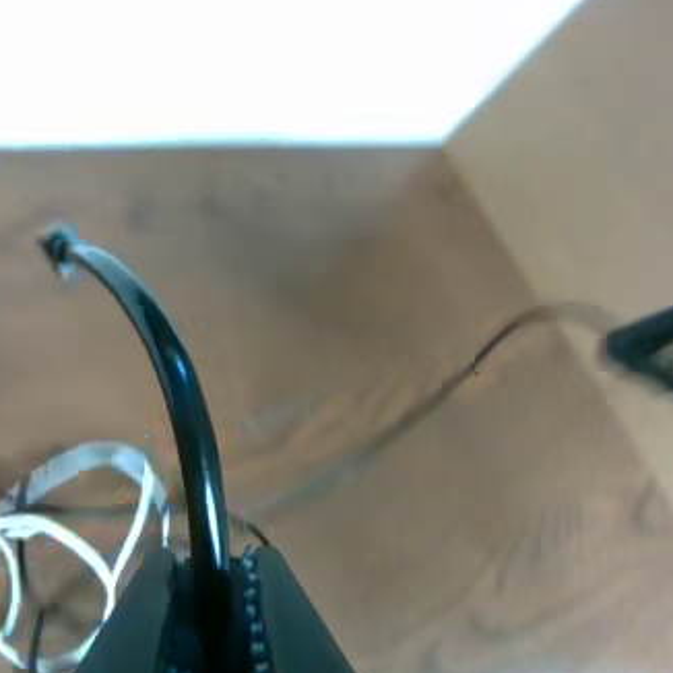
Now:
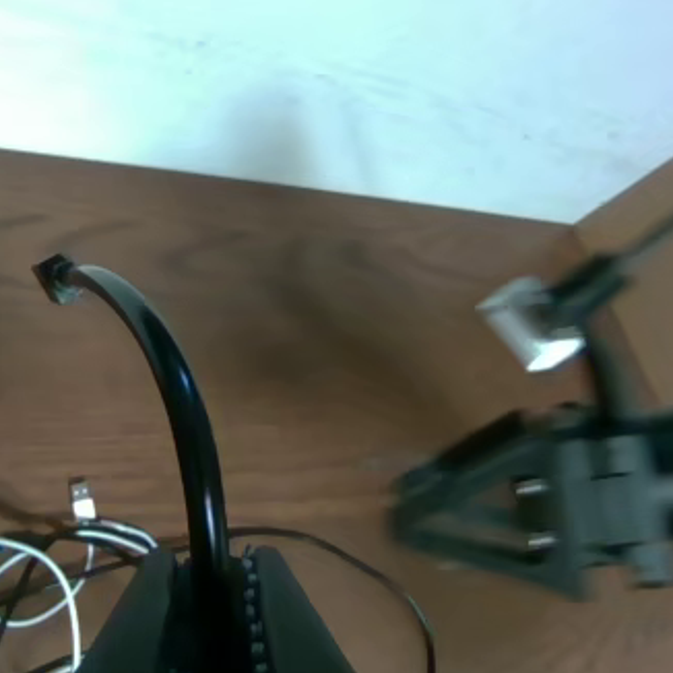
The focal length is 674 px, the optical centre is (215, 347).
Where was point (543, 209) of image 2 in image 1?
[406, 128]
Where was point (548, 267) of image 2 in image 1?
[420, 189]
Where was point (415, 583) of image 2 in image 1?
[313, 536]
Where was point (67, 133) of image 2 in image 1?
out of view
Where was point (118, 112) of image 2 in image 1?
out of view
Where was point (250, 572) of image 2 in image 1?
on the gripper
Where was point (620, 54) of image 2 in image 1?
out of view
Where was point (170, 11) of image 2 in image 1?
out of view
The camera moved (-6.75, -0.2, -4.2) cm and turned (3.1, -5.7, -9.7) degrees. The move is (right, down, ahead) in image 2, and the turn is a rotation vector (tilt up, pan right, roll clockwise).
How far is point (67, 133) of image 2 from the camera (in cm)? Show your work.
Match in image 1: out of view, so can't triangulate
Estimated depth ≈ 57.4 cm
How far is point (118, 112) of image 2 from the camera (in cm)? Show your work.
Match in image 1: out of view, so can't triangulate
Estimated depth ≈ 56.6 cm
